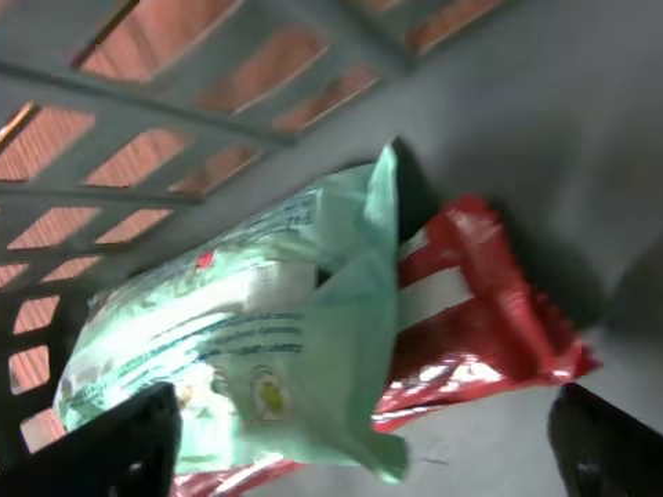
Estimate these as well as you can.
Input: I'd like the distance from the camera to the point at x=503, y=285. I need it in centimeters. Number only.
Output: 10
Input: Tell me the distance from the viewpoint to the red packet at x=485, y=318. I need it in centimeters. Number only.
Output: 10
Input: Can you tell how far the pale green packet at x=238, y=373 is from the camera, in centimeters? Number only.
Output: 9
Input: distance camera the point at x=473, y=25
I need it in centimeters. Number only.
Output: 10
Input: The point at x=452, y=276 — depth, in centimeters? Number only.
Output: 10
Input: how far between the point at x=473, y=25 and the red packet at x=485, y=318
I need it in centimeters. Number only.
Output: 7
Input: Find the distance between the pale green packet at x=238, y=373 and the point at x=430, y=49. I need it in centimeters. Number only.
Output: 8
